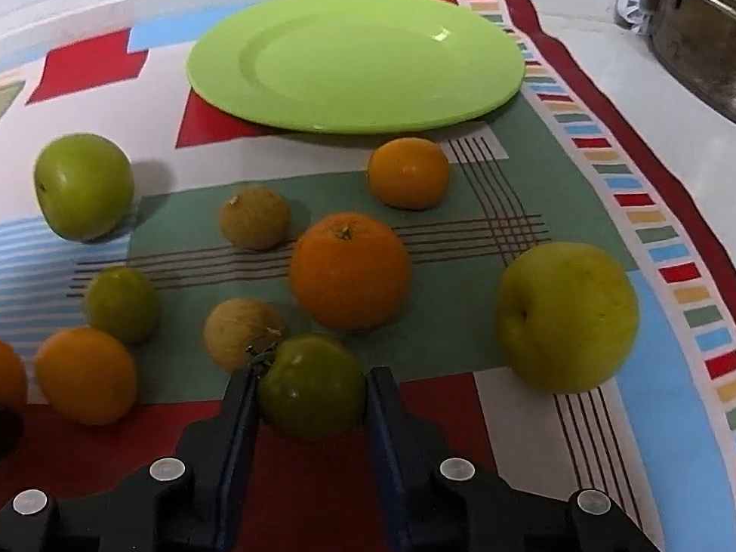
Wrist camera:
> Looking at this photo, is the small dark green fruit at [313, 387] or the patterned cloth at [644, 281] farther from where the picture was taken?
the patterned cloth
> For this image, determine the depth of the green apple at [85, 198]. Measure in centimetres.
Close to 17.8cm.
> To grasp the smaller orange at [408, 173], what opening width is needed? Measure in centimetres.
Roughly 3.5cm.
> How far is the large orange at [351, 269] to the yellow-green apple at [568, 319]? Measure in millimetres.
It's about 68mm.
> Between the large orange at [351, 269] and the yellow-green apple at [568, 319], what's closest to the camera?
The yellow-green apple is closer.
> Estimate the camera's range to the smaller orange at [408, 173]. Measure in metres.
Somewhere near 0.185m.
